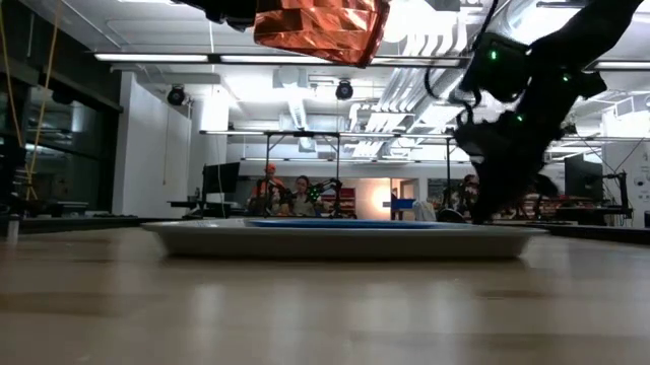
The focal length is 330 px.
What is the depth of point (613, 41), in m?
0.377
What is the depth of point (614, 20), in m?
0.379
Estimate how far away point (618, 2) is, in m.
0.391
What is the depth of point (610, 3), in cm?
38.7
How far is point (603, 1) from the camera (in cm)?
38.6
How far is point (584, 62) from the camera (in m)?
0.397
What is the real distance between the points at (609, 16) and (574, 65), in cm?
5.8
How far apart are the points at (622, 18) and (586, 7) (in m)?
0.039
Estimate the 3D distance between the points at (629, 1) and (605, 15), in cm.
4.2
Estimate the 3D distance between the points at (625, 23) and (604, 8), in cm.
2.8
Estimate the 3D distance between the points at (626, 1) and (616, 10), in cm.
2.4
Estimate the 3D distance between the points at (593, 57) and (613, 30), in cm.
3.3
